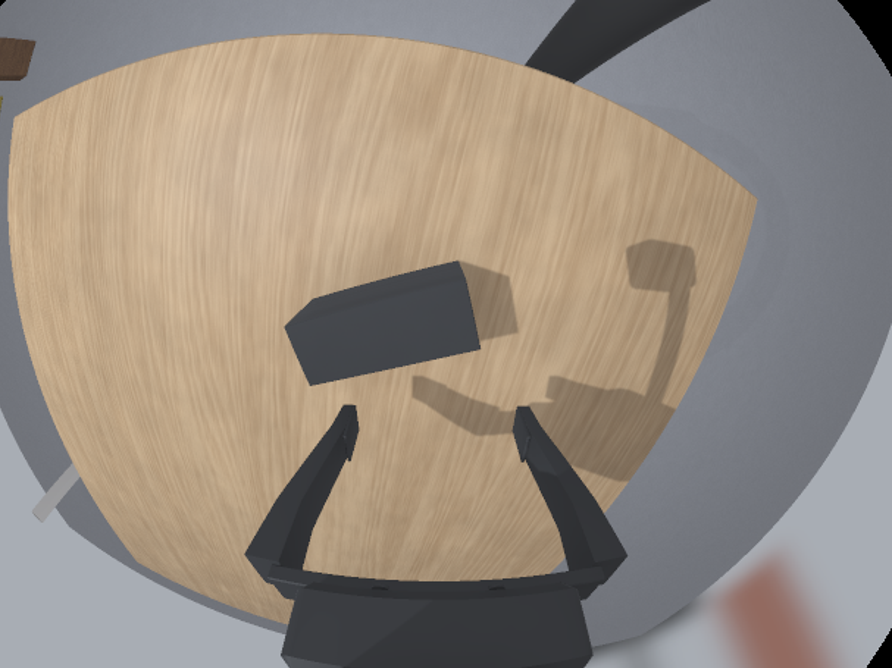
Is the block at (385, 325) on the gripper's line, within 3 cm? no
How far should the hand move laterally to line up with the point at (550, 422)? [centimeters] right by 9.0 cm
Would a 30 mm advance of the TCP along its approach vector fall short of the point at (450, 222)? yes
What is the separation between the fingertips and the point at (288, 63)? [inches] 9.0 in
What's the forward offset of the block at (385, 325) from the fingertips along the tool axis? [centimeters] 0.7 cm
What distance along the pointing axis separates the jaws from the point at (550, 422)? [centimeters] 5.5 cm
